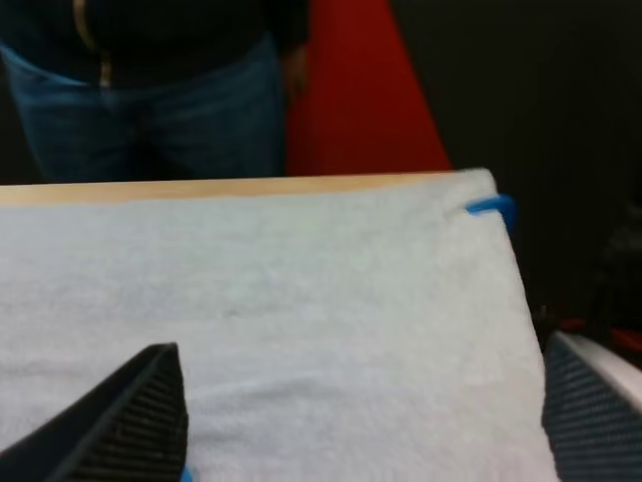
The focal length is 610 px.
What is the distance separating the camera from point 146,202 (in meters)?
0.743

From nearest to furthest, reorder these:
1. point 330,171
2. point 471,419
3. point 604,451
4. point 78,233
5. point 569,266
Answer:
point 604,451 → point 471,419 → point 78,233 → point 330,171 → point 569,266

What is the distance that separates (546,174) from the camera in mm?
1075

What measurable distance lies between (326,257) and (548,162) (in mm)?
577

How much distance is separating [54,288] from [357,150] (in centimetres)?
56.5

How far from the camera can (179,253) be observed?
67.5 centimetres

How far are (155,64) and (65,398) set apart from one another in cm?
41.0

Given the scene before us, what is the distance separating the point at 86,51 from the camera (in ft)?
2.410

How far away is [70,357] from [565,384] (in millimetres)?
558

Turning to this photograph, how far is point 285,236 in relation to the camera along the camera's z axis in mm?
686

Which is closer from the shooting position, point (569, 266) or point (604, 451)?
point (604, 451)

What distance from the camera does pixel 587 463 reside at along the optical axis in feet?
0.311

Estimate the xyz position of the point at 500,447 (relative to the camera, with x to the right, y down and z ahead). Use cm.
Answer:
(13.6, 15.6, 48.8)

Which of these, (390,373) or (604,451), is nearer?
(604,451)

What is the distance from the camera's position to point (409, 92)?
978 millimetres

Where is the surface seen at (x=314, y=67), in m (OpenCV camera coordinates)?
(-0.021, -0.284, 0.952)

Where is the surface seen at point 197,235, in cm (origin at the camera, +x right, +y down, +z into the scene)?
(-14.9, -1.7, 69.4)

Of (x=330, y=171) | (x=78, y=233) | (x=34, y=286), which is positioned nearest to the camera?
(x=34, y=286)

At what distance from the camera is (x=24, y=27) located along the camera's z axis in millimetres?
725

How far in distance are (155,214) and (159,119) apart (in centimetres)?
14.9

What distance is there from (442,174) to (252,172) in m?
0.273

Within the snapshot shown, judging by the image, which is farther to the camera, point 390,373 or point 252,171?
point 252,171

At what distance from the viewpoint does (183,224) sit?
710 millimetres
